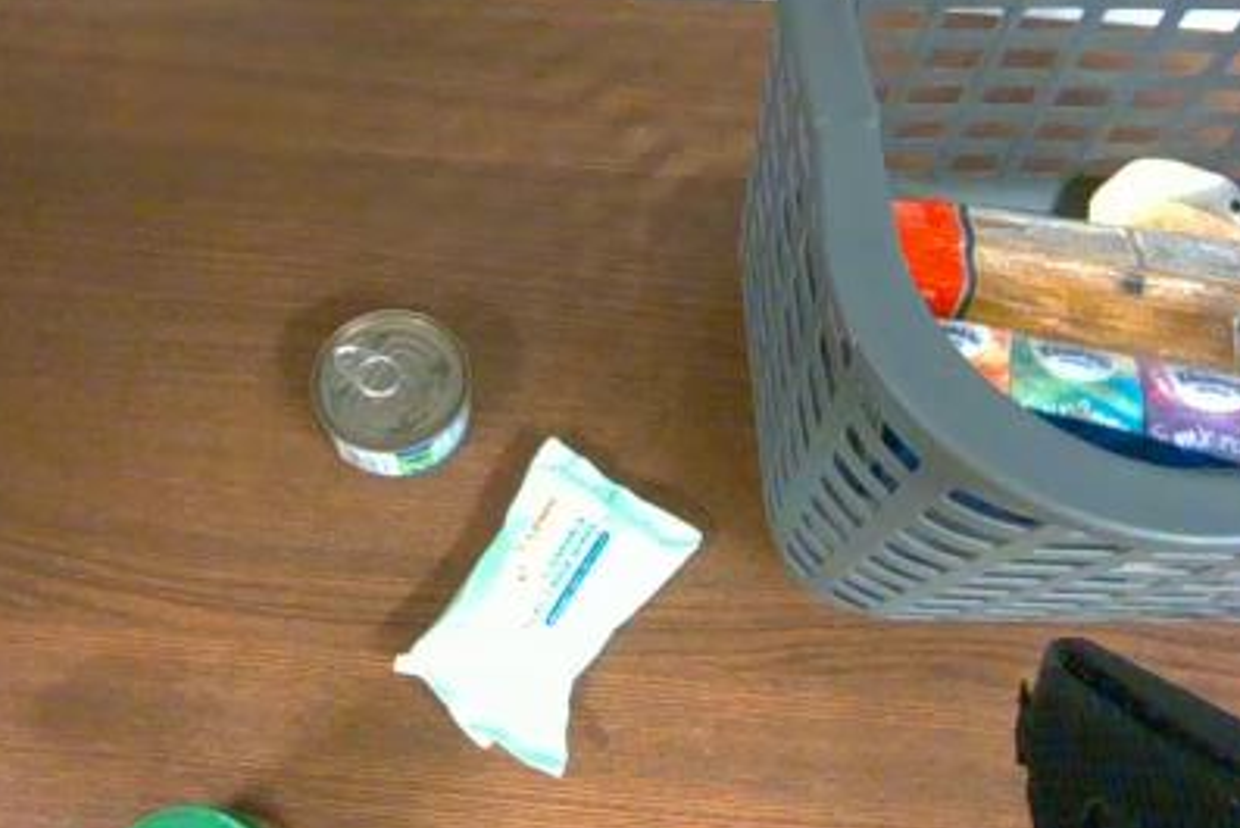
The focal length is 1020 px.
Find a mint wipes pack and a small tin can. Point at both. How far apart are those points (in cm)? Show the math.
Mint wipes pack: pixel (585, 554), depth ≈ 44.9 cm
Small tin can: pixel (391, 373), depth ≈ 48.5 cm
Gap across the image ≈ 12.0 cm
Depth gap = 48.5 − 44.9 = 3.6 cm
Distance = √(gap across the image² + depth gap²) = √(12.0² + 3.6²) = 12.5 cm
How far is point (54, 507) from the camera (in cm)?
48.5
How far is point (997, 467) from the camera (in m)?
0.208
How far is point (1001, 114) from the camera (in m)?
0.493
